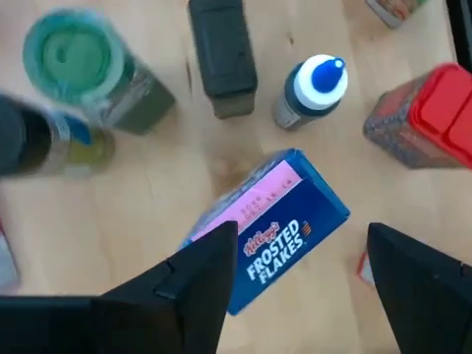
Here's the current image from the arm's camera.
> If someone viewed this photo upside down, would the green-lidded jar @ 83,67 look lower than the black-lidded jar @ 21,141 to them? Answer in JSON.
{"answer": "yes"}
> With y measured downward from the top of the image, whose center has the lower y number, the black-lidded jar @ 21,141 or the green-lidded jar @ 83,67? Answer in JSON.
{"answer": "the green-lidded jar"}
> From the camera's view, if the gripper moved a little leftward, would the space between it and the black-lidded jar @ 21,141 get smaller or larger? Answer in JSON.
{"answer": "smaller"}
